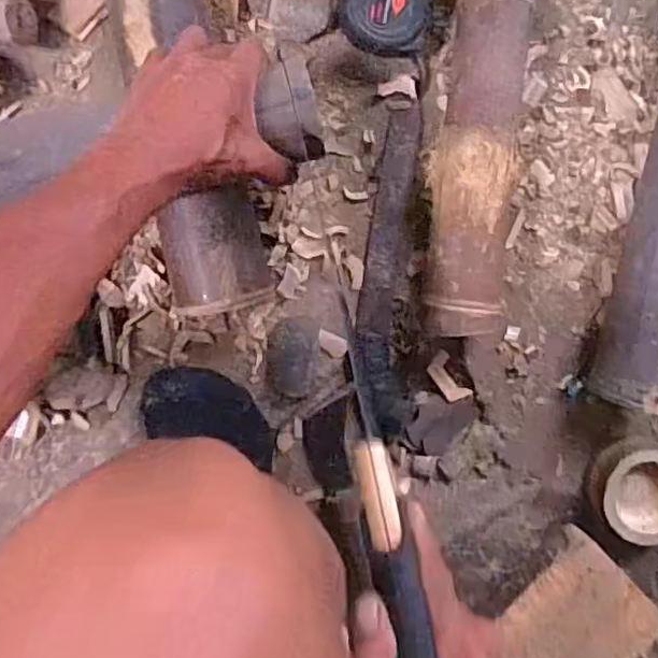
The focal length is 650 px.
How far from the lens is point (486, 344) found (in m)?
0.62

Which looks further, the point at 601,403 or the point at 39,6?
the point at 601,403

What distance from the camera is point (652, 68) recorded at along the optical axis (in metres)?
0.57

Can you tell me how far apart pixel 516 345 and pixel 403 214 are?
167 mm

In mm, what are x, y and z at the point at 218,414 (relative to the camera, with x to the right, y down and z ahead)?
(-94, 71, 617)

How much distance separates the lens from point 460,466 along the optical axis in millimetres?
634

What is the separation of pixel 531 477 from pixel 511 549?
0.07 meters

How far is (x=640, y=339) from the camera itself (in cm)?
55.5

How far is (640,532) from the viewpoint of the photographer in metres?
0.60

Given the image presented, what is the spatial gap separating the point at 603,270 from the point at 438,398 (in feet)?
0.67

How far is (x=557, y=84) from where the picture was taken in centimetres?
58.0

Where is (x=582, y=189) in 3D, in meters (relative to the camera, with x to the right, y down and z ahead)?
(0.248, -0.136, 0.598)

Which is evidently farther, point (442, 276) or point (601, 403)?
point (601, 403)

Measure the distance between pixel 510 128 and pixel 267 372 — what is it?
0.31 metres

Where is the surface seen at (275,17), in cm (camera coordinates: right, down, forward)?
(-4.7, -27.9, 55.5)

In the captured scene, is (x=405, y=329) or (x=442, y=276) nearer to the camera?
(x=442, y=276)

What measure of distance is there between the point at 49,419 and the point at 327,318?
0.26 metres

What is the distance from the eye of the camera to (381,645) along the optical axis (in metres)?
0.39

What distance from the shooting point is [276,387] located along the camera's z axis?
0.62 m

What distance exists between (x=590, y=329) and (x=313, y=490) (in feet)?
0.98

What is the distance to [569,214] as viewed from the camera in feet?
1.97
